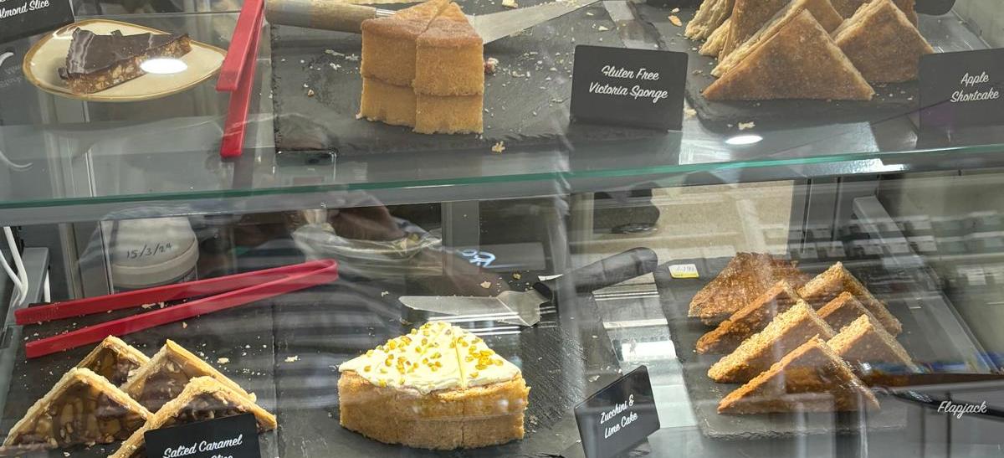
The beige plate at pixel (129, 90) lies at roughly 1.08 m from the camera.
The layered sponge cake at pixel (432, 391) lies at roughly 1.21 m from the camera.
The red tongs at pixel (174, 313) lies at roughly 1.29 m from the camera.
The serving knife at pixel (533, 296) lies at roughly 1.33 m from the camera.
